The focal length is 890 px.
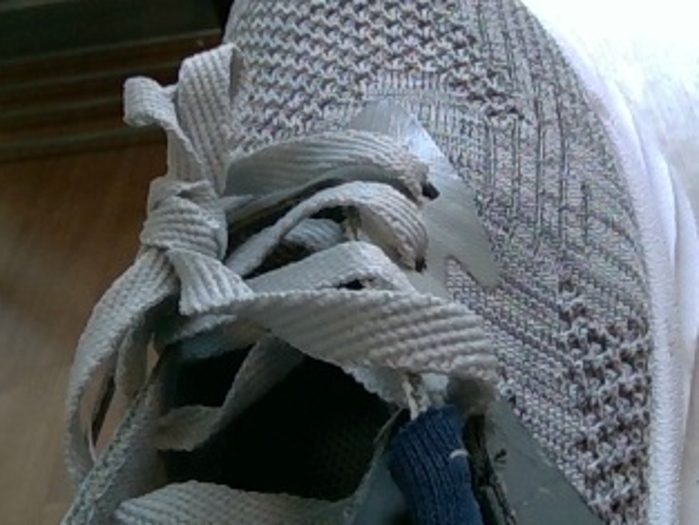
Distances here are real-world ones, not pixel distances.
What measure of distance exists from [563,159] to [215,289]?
6.7 cm

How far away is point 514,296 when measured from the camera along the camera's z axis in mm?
129

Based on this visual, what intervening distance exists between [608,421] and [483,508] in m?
0.048

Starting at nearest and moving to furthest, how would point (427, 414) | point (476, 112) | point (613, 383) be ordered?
point (427, 414)
point (613, 383)
point (476, 112)

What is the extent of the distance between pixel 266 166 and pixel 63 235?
805mm

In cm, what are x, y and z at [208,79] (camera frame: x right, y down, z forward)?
(-2.3, -3.1, 14.7)

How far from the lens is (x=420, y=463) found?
0.081 m

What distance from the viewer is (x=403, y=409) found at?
0.304 ft

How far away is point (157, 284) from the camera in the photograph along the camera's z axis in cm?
11.5

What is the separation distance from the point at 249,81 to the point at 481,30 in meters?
0.047

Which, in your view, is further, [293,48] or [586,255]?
[293,48]

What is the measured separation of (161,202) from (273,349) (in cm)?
3.1

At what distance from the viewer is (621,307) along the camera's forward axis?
0.129 metres

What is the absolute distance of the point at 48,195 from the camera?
3.087 ft

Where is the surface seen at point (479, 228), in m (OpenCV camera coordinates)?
(0.020, -0.005, 0.135)

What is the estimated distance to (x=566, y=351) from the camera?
0.125 meters

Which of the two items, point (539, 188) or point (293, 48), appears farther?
point (293, 48)

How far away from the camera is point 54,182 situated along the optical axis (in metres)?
0.956

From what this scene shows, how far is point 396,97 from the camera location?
0.521 ft

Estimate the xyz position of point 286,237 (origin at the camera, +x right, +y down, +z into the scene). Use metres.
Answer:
(-0.008, -0.003, 0.120)

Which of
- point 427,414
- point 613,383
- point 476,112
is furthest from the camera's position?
point 476,112

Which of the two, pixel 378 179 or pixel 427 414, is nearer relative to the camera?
pixel 427 414

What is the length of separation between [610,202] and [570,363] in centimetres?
3.0
